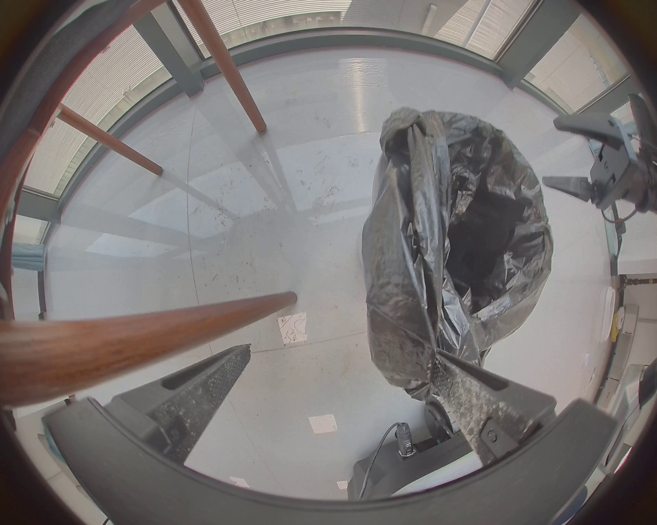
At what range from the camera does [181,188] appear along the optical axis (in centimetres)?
36.5

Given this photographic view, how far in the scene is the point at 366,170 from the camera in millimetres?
363

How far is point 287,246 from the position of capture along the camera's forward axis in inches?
14.29

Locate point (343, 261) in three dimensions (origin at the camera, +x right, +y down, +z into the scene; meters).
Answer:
(0.032, -0.002, 0.361)

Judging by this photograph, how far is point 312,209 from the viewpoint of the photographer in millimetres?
363

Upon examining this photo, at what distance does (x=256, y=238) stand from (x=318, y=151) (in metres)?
0.239

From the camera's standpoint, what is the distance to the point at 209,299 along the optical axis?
1.189ft

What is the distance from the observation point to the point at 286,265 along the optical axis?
1.189ft

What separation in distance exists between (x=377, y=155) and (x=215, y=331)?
437 mm

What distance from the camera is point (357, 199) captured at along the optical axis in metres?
0.363

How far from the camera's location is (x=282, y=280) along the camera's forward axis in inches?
14.25

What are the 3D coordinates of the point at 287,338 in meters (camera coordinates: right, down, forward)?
(-0.085, 0.160, 0.357)

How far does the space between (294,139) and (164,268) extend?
464mm

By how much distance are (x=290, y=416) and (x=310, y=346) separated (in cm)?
20.0

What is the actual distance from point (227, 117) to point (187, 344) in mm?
563

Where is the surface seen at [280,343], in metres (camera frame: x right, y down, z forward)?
(-0.101, 0.172, 0.357)

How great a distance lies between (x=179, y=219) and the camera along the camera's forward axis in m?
0.366

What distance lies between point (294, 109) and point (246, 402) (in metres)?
0.745
